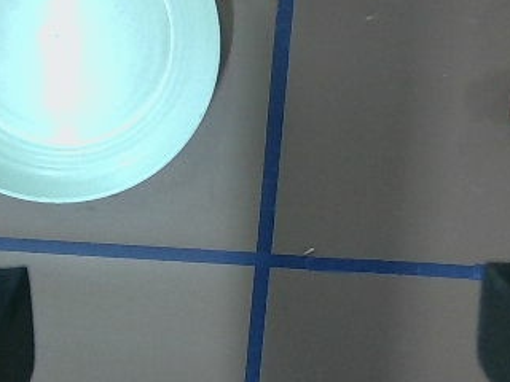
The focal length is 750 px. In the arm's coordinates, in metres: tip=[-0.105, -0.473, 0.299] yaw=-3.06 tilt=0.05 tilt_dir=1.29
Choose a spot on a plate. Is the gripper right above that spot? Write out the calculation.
Plate: at (48, 18)
Spot straight below the gripper: (239, 38)
Gap right in the picture ~ -0.114 m
Gap up in the picture ~ 0.014 m
Picture right, in the arm's axes = (cos(yaw), sin(yaw)) = (cos(-3.06), sin(-3.06)) = (-0.997, -0.082)
Picture up, in the arm's axes = (-sin(yaw), cos(yaw)) = (0.082, -0.997)
Move = gap right * picture right + gap up * picture up = -0.114 * (-0.997, -0.082) + 0.014 * (0.082, -0.997) = (0.115, -0.005) m
Goal = tip + move = (-0.105, -0.473) + (0.115, -0.005) = (0.010, -0.478) m
Distance to move = sqrt(0.115**2 + (-0.005)**2) = 0.115 m
Lined up (within 0.02 m)? 0.115 >= 0.02, so no
